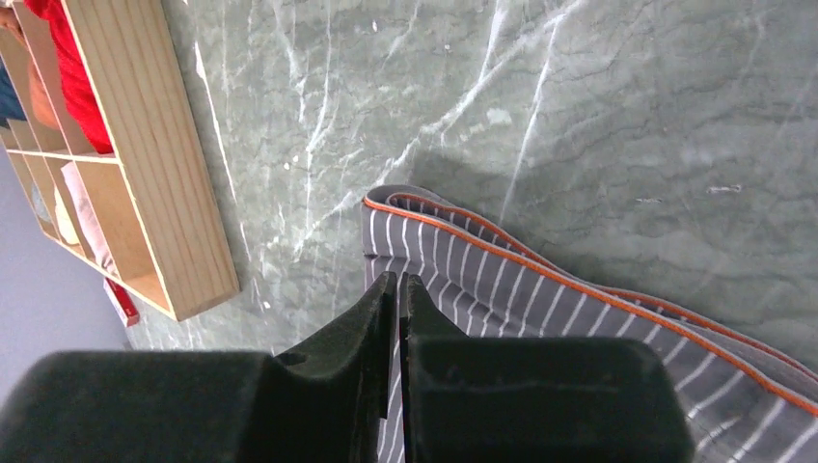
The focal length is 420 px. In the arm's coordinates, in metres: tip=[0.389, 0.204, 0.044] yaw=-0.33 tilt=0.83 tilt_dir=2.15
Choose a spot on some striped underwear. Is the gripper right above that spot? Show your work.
Striped underwear: at (501, 291)
Spot straight below the gripper: (433, 263)
Gap right in the picture ≈ 0.028 m
Gap up in the picture ≈ -0.003 m
Picture right, in the arm's axes = (cos(yaw), sin(yaw)) = (cos(-0.33), sin(-0.33)) = (0.946, -0.324)
Picture up, in the arm's axes = (-sin(yaw), cos(yaw)) = (0.324, 0.946)
Move = gap right · picture right + gap up · picture up = 0.028 · (0.946, -0.324) + (-0.003) · (0.324, 0.946) = (0.026, -0.012) m
Target = tip + move = (0.389, 0.204) + (0.026, -0.012) = (0.415, 0.192) m
Length of the move = √(0.026² + (-0.012)²) = 0.029 m
Lined up (within 0.02 m)? 0.029 ≥ 0.02, so no
